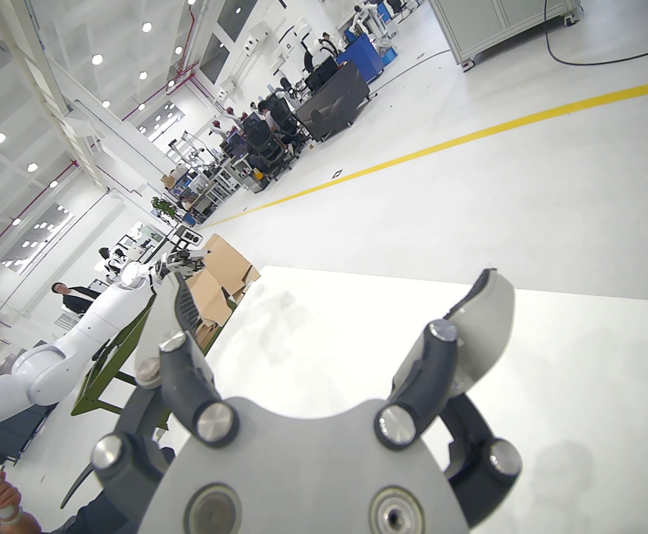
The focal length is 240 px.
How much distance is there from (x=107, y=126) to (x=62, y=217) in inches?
118.09

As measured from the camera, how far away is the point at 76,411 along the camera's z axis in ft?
2.623

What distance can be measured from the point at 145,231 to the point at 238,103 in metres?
4.122

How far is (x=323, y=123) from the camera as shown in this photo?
3288 mm

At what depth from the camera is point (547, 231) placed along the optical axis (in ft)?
2.938

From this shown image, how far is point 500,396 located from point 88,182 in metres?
8.879

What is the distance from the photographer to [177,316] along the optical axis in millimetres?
88

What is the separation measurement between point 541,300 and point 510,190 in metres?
1.140

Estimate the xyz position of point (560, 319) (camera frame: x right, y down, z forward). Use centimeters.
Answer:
(29.6, 8.3, 26.3)

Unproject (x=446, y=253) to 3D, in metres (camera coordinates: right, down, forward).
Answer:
(0.648, 0.010, 1.174)

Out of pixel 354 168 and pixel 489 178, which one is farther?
pixel 354 168

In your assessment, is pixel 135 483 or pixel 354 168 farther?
pixel 354 168

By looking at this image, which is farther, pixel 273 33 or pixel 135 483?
pixel 273 33

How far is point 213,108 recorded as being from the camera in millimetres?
6581

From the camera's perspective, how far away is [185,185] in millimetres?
5688

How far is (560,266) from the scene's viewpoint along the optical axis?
2.607ft

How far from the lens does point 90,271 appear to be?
5.645 m

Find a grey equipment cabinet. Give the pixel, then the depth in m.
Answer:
(496, 24), 1.746 m
